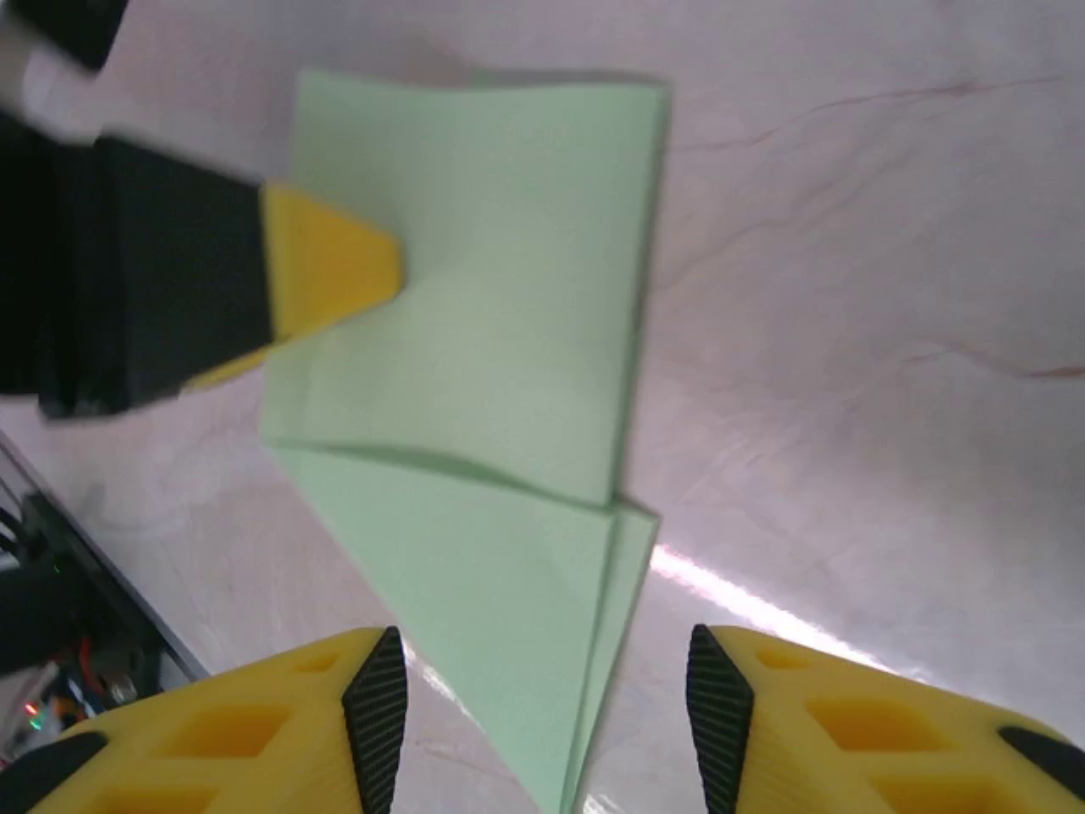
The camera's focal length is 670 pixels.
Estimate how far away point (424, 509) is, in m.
0.201
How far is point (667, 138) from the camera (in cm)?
15.6
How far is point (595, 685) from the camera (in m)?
0.179
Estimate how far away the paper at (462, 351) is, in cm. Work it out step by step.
Actual span ≈ 17.7 cm
Opposite edges: (452, 687), (471, 93)
Apparent span = √((471 - 452)² + (687 - 93)²) = 594 px
Depth = focal length × actual span / apparent span = 670 × 17.7 / 594 = 20.0 cm
